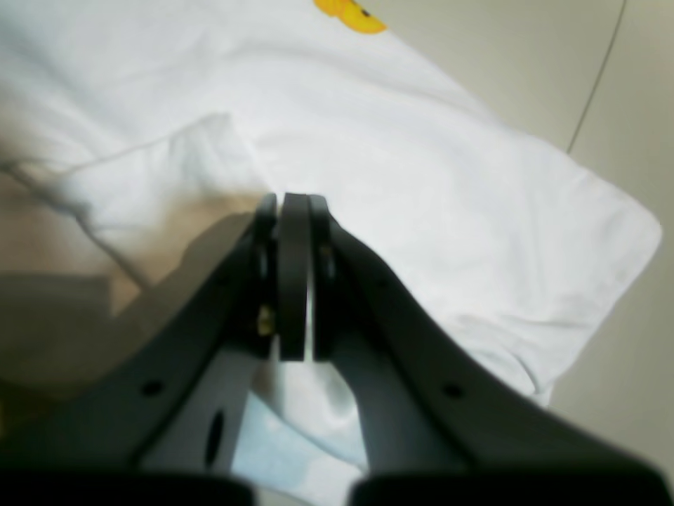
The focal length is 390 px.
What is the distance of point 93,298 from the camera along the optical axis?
126mm

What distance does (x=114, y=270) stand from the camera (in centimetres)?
12.9

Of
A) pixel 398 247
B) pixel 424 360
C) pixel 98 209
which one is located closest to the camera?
pixel 424 360

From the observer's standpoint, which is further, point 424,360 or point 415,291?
point 415,291

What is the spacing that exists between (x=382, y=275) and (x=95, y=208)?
0.339 ft

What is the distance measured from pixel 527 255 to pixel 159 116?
0.624ft

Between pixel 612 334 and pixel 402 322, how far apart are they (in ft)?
0.768

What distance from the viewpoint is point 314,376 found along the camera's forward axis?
6.27 inches

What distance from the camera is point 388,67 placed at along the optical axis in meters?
0.174

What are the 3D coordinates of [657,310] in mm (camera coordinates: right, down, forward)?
(206, 37, 266)

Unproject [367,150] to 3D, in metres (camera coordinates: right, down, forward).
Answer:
(0.013, -0.045, 0.171)

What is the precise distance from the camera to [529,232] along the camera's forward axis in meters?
0.214

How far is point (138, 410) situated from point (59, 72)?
0.126 meters

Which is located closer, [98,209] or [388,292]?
[388,292]

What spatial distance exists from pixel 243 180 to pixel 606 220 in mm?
215

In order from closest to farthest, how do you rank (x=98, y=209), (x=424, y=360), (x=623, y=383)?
(x=424, y=360) < (x=98, y=209) < (x=623, y=383)

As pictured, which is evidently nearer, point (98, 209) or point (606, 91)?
point (98, 209)

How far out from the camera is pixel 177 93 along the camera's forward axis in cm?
13.6

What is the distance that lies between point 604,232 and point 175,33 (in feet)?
0.817

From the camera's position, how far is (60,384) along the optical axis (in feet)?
0.402

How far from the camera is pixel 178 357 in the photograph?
6.3 centimetres

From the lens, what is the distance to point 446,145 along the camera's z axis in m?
0.189

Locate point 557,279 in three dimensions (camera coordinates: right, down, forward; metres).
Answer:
(0.121, 0.015, 0.224)
